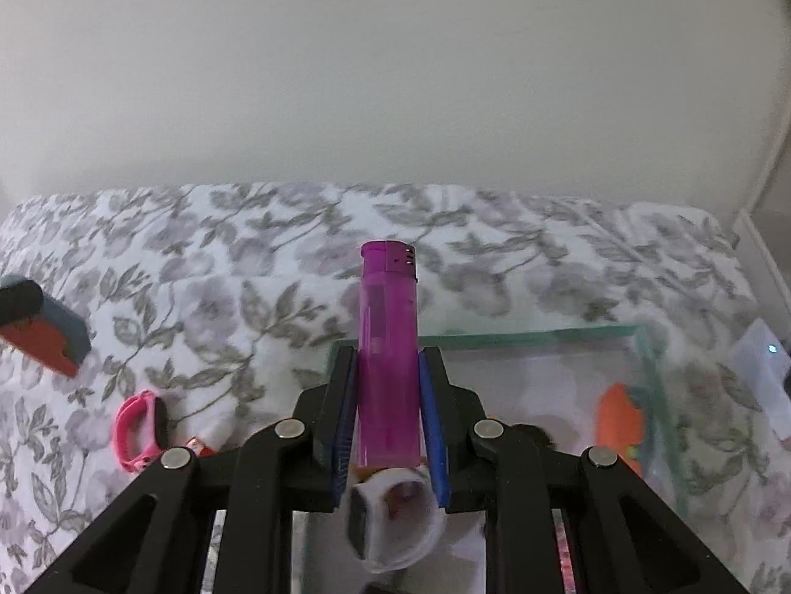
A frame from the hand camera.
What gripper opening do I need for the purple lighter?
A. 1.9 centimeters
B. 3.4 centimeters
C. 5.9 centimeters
A. 1.9 centimeters

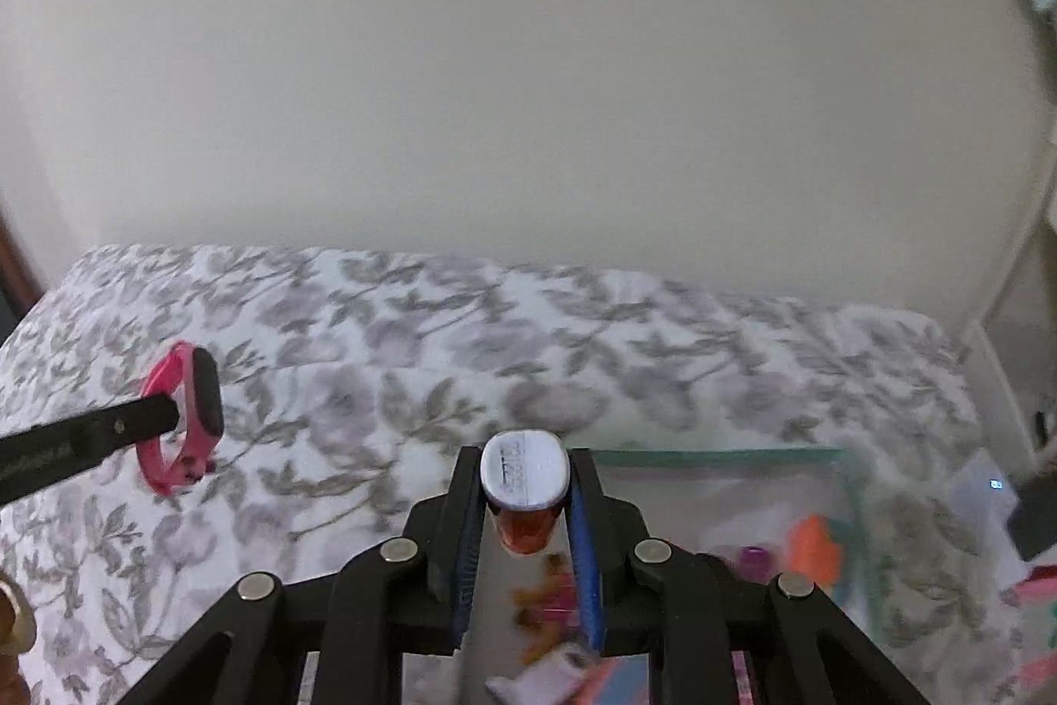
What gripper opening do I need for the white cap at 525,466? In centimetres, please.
2.0 centimeters

